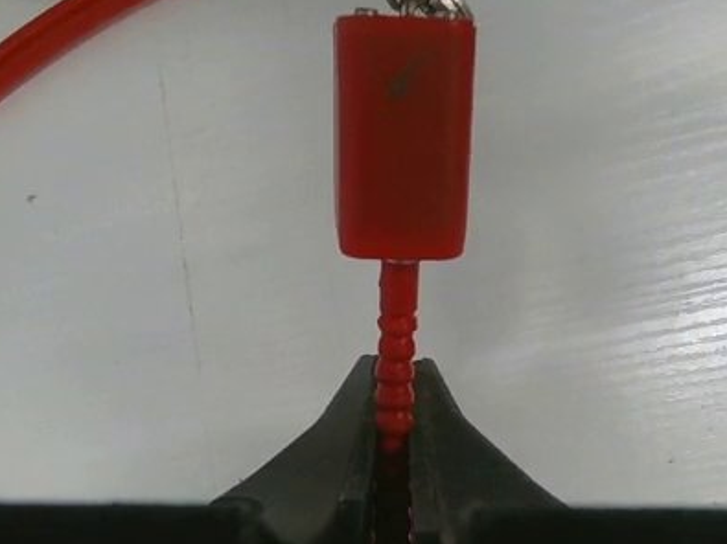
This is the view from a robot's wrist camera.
Quick one: how much further out is the point at (x=122, y=497) than the point at (x=357, y=67), in cm? Round it.
Answer: Just about 14 cm.
Would you say the point at (x=547, y=449) lies more than 30 cm from where the camera is? Yes or no?
Answer: no
Would the point at (x=247, y=328) be farther from the viewpoint than the point at (x=549, y=469)? Yes or no?
Answer: yes
What is the distance between the camera and the point at (x=230, y=166), in cm? Round it.
Answer: Roughly 24 cm from the viewpoint.
Estimate how far from the lens the point at (x=319, y=302) is. Report lengths in cm. Round it.
Answer: The point at (x=319, y=302) sits about 22 cm away.
